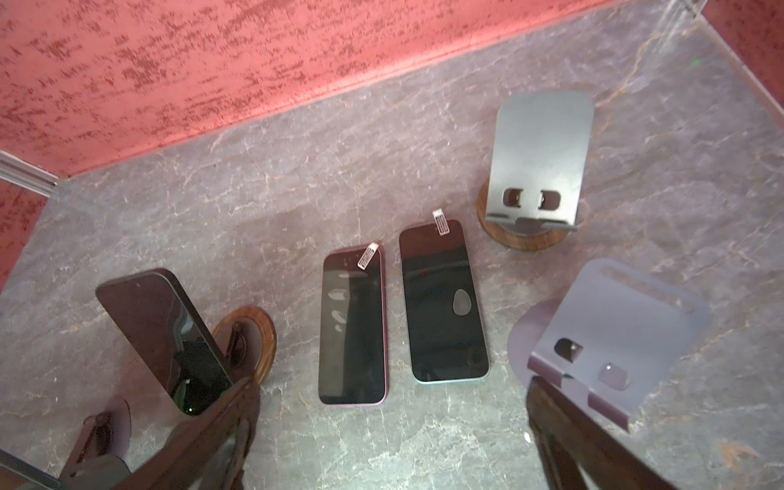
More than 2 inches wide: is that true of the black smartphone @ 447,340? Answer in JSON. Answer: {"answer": true}
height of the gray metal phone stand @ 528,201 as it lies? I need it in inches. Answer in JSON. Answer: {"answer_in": 4}
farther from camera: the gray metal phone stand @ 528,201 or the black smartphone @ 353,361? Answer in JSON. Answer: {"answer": "black smartphone"}
